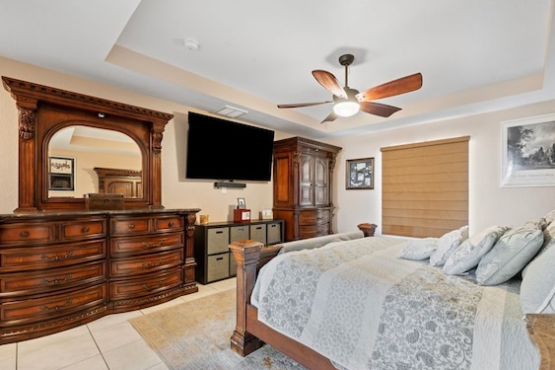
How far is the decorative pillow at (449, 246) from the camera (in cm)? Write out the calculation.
Endpoints: (466, 225), (430, 265)
Real size ≈ 38.5 cm
Size in the image = √((466 − 430)² + (265 − 225)²) = 54 px
Focal length ≈ 260 px
Depth = focal length × real size / size in the image = 260 × 38.5 / 54 = 185.4 cm
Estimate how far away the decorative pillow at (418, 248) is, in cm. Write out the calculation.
Endpoints: (401, 249), (435, 249)
Real size ≈ 26.3 cm
Size in the image = 435 − 401 = 34 px
Depth = focal length × real size / size in the image = 260 × 26.3 / 34 = 201.1 cm
